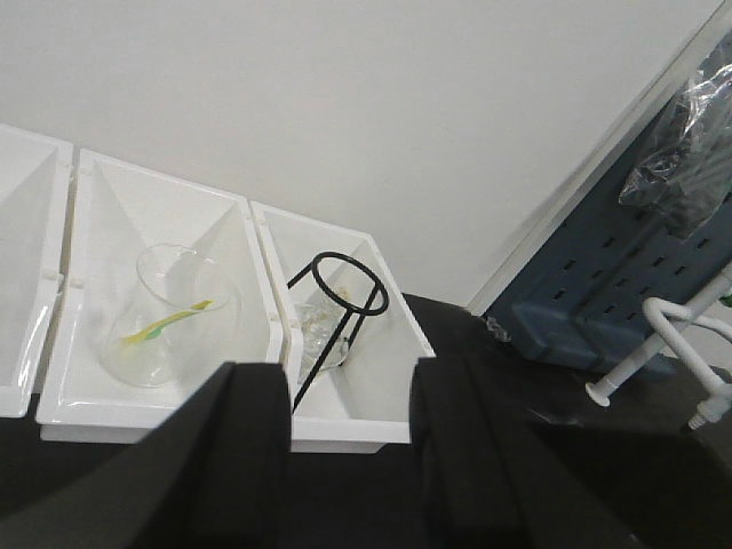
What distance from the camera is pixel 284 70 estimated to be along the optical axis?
560 millimetres

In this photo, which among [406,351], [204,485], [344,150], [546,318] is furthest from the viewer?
[546,318]

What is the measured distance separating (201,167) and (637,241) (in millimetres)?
660

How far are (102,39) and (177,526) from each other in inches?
20.29

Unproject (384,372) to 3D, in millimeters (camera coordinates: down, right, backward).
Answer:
(118, 31, -554)

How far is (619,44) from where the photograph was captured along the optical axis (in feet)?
2.177

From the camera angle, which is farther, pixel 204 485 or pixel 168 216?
pixel 168 216

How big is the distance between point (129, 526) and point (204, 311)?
1.233 feet

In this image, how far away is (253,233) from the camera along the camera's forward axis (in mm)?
524

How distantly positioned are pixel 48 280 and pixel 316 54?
0.331 meters

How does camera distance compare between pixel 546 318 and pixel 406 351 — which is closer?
pixel 406 351

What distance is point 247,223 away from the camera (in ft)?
1.748

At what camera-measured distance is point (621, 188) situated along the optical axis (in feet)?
2.568

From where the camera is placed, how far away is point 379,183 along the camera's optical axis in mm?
688

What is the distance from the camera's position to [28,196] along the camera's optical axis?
46.4cm

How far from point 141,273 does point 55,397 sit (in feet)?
0.388

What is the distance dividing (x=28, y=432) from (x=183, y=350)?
127 millimetres

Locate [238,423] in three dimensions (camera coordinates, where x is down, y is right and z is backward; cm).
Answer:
(2.8, -1.8, -9.1)

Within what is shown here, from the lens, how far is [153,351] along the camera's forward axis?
0.478 meters

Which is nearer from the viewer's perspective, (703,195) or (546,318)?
(703,195)

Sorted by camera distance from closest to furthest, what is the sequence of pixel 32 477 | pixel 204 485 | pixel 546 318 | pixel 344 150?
1. pixel 204 485
2. pixel 32 477
3. pixel 344 150
4. pixel 546 318

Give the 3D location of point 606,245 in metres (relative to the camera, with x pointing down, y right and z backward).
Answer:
(-0.010, 0.382, -0.858)

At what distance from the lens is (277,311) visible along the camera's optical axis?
0.448m
